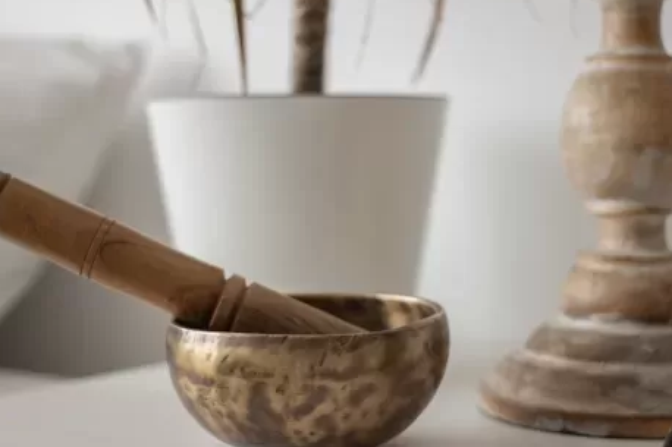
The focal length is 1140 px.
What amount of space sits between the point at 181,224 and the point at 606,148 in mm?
335

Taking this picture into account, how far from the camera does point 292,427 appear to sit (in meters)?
0.52

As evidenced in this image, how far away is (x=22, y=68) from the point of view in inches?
40.6

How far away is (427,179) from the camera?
2.72ft

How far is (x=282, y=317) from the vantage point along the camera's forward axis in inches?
22.2

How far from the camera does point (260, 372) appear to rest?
1.68 ft

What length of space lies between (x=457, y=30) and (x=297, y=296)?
392mm

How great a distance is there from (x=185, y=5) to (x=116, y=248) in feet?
2.01

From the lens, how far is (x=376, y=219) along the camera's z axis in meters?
0.80

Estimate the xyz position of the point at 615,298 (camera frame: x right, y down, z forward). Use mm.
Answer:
(156, 42, 633)

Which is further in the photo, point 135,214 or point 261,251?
point 135,214

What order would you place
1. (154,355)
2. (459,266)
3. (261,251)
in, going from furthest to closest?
(154,355)
(459,266)
(261,251)

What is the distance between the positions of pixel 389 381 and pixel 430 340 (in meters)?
0.03

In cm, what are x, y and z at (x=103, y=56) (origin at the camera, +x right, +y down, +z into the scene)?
(-22, -16, 107)

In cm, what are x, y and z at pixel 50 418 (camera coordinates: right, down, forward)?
(-17, 11, 67)

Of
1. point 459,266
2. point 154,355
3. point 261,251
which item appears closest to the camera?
point 261,251

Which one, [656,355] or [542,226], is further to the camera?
[542,226]

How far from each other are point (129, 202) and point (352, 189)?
1.42 feet

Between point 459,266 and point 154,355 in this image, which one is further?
point 154,355

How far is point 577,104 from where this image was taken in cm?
65

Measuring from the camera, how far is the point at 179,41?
3.69 feet

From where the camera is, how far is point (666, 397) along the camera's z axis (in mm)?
597

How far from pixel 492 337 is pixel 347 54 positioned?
281 millimetres
